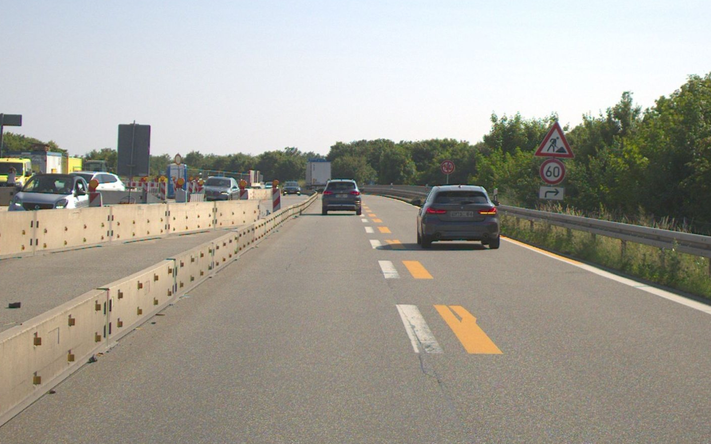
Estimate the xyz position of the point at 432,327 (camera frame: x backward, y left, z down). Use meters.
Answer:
(-17.36, -0.77, 1.06)

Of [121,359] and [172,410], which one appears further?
[121,359]

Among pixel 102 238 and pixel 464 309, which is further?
pixel 102 238

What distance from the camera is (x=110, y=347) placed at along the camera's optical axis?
14.4 m

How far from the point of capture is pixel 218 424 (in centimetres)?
1038

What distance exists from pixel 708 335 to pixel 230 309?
5.45 m

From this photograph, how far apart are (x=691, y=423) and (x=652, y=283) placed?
14.7 metres

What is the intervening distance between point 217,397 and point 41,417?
146 cm

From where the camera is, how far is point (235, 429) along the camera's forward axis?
10222 mm

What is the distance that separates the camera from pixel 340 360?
14.1 metres

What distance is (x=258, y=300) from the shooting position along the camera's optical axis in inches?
820

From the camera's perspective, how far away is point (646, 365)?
14112 millimetres

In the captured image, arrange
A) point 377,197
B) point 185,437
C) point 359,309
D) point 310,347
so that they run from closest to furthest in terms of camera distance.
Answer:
1. point 185,437
2. point 310,347
3. point 359,309
4. point 377,197

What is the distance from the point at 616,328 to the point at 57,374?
7.88 metres

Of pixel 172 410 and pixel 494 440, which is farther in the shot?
pixel 172 410

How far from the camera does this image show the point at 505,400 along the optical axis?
11.8m

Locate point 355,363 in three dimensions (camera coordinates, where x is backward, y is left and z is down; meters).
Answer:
(-13.89, 0.00, 1.14)

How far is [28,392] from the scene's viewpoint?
10659 millimetres

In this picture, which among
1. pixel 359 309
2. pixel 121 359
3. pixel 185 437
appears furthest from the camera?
pixel 359 309

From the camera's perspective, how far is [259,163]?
2222 inches

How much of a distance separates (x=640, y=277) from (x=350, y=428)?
1702 centimetres

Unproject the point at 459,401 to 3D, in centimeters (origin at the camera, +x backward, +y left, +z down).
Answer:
(-1166, -70, 121)

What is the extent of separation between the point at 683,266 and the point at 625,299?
4304mm
